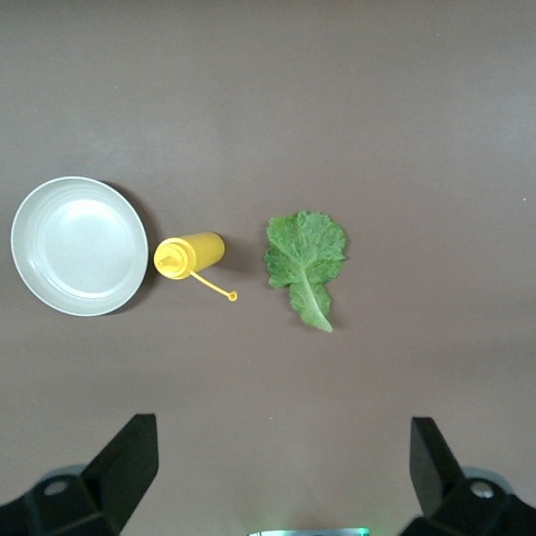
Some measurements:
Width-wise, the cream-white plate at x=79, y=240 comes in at 20 cm.
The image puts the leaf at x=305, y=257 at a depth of 60 cm.
